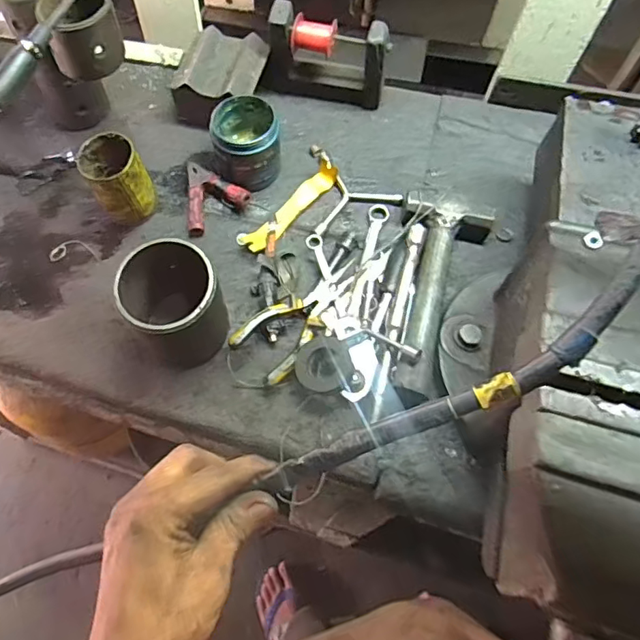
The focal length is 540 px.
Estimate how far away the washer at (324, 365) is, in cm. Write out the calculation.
Endpoints: (294, 368), (354, 368)
Physical size ≈ 6.7 cm
Apparent size = 354 - 294 = 60 px
Distance = focal length · physical size / apparent size = 540 · 6.7 / 60 = 60.3 cm
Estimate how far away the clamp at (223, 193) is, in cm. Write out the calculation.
Endpoints: (193, 161), (193, 237)
Physical size ≈ 10.6 cm
Apparent size = 237 - 161 = 76 px
Distance = focal length · physical size / apparent size = 540 · 10.6 / 76 = 75.3 cm
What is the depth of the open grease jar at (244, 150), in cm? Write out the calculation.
Endpoints: (251, 95), (251, 193)
Physical size ≈ 13.6 cm
Apparent size = 193 - 95 = 98 px
Distance = focal length · physical size / apparent size = 540 · 13.6 / 98 = 74.9 cm
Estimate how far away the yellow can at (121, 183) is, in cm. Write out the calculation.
Endpoints: (92, 136), (145, 220)
Physical size ≈ 13.3 cm
Apparent size = √((145 - 92)² + (220 - 136)²) = 99 px
Distance = focal length · physical size / apparent size = 540 · 13.3 / 99 = 72.5 cm
